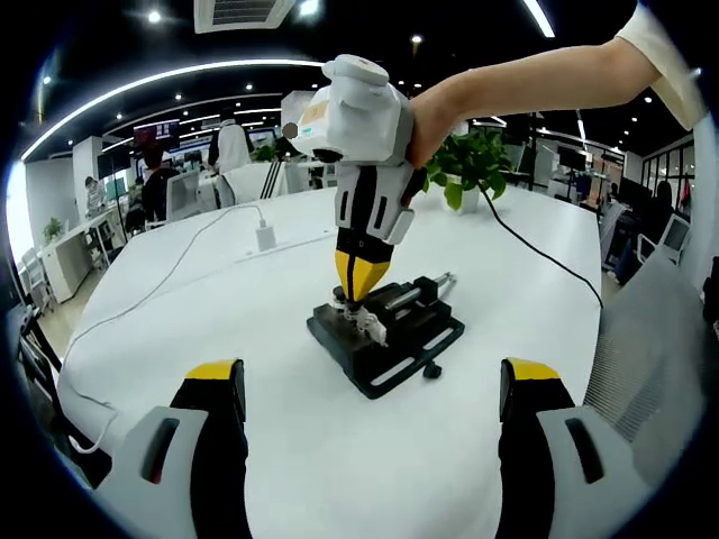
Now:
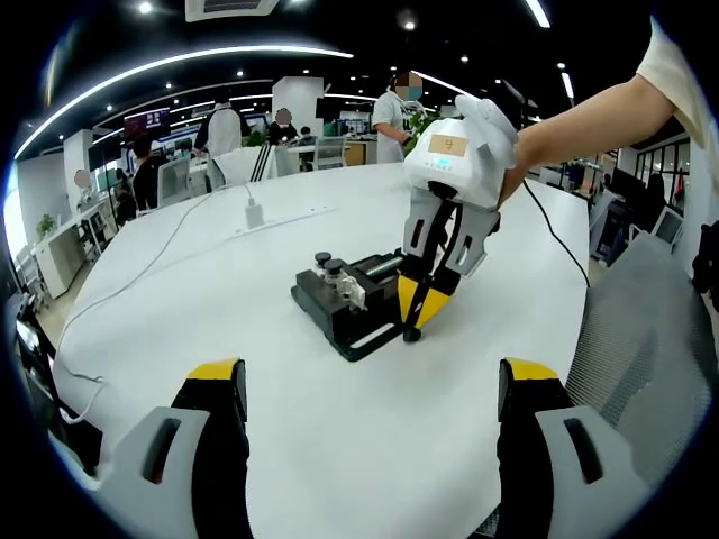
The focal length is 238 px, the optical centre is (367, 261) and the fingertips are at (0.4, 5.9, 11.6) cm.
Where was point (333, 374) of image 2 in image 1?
[351, 411]
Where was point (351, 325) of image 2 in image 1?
[371, 363]
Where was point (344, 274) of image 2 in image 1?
[364, 310]
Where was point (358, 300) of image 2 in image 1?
[379, 337]
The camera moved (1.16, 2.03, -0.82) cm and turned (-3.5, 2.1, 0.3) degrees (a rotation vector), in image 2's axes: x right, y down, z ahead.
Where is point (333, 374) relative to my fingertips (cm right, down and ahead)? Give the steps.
Same point in image 1: (351, 411)
Lens distortion: too large to triangulate
Estimated depth ≈ 19.5 cm
Right of the camera ≈ -3.1 cm
Down from the camera ≈ 10.1 cm
From the fingertips = (right, down, depth) − fingertips = (-3.1, 10.1, 19.5) − (0.4, 5.9, 11.6) = (-3.5, 4.2, 7.9) cm
Between the fingers? no
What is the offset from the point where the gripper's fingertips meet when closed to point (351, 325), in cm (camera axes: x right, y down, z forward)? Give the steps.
Same point in image 1: (371, 363)
Lens distortion: too large to triangulate
Estimated depth ≈ 22.5 cm
Right of the camera = (x − centre x) × depth / focal length = (351 − 367) × 22.5 / 238 = -1.5 cm
Down from the camera = (y − centre y) × depth / focal length = (325 − 261) × 22.5 / 238 = 6.1 cm
From the fingertips = (right, down, depth) − fingertips = (-1.5, 6.1, 22.5) − (0.4, 5.9, 11.6) = (-1.9, 0.2, 10.9) cm
Between the fingers? no
